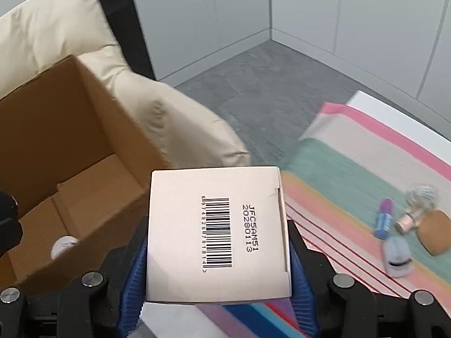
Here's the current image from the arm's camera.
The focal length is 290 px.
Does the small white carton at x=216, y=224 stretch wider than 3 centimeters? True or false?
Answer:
True.
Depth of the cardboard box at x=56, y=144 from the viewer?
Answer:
Close to 41.7 centimeters.
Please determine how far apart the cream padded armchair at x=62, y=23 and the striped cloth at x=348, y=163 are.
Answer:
Roughly 58.0 centimeters in a straight line.
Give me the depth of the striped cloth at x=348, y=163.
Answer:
The depth is 39.7 centimeters.
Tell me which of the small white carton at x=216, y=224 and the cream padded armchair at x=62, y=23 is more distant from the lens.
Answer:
The cream padded armchair sits farther back.
